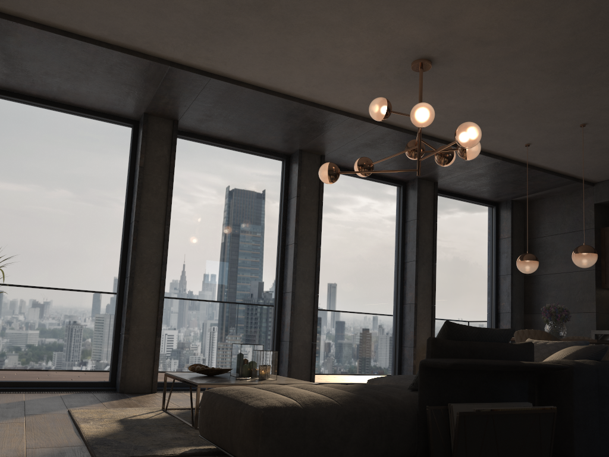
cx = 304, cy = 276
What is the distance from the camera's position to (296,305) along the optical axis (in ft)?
21.2

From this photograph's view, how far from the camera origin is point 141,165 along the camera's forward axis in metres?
5.67

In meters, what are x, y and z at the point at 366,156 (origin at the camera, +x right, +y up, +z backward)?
(0.80, 1.55, -6.74)

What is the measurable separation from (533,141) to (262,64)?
3386 mm

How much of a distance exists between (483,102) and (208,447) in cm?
421

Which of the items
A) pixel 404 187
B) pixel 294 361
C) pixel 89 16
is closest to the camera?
pixel 89 16

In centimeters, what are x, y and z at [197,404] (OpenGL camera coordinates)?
(-71, -84, -346)

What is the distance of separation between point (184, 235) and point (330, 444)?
422cm

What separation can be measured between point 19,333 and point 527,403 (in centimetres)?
473

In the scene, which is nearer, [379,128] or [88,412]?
[88,412]

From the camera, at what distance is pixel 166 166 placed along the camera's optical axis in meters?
5.82

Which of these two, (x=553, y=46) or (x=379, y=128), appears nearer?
(x=553, y=46)

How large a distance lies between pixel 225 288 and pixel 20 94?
117 inches

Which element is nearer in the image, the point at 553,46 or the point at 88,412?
the point at 88,412

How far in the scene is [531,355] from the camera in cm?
306

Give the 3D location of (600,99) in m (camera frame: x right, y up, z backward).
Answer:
(2.84, 1.70, -5.03)

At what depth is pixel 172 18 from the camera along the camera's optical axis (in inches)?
160

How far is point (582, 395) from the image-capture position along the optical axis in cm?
287

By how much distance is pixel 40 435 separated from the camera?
3106 millimetres

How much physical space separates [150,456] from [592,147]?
19.7 feet

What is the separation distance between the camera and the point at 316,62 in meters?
4.61

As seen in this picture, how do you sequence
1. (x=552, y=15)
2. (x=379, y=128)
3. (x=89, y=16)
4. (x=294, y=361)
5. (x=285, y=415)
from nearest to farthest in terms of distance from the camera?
1. (x=285, y=415)
2. (x=552, y=15)
3. (x=89, y=16)
4. (x=379, y=128)
5. (x=294, y=361)

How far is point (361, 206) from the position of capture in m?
7.36
